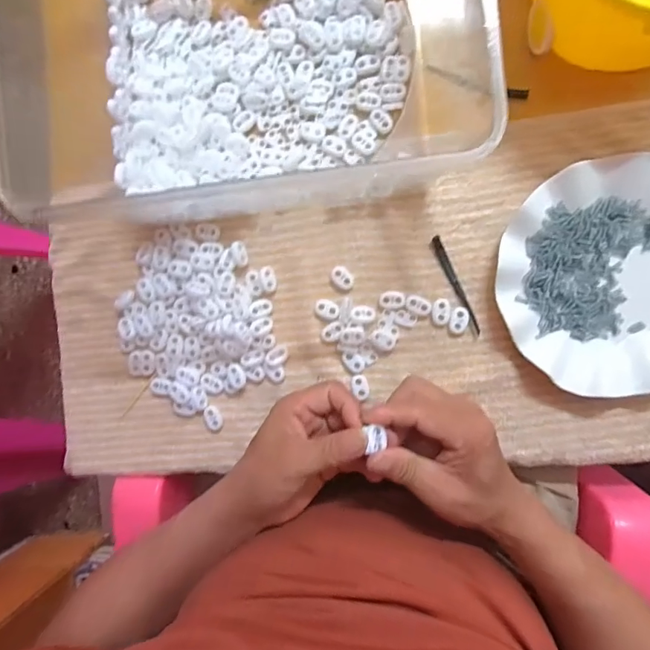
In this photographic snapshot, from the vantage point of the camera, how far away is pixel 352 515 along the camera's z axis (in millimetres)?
369

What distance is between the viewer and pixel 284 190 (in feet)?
1.273

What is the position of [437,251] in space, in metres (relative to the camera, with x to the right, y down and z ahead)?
(0.096, -0.062, 0.386)

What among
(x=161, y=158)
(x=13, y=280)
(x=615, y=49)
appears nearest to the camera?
(x=615, y=49)

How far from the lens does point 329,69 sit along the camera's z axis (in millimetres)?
392

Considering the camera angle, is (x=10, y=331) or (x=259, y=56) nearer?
(x=259, y=56)

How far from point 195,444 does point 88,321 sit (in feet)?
0.488

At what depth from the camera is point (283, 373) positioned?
40.3cm

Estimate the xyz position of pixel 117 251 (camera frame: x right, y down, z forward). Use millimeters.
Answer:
(-195, -69, 425)

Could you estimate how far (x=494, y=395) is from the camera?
1.269 ft

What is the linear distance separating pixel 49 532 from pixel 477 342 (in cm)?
100.8

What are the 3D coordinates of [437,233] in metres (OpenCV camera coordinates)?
(0.096, -0.078, 0.386)

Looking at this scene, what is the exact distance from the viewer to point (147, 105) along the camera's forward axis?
38.9cm

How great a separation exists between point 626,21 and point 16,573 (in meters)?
1.085

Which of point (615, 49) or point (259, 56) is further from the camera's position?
point (259, 56)

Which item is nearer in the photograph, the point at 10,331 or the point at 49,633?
the point at 49,633

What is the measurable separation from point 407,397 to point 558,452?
0.521 ft

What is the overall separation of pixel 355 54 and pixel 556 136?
18.4 centimetres

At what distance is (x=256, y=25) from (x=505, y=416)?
40.5cm

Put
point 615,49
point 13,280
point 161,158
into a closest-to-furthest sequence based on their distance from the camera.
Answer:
point 615,49 → point 161,158 → point 13,280

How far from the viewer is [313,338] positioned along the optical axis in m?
0.401

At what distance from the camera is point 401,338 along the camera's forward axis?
1.307 ft

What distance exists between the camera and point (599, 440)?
1.244ft
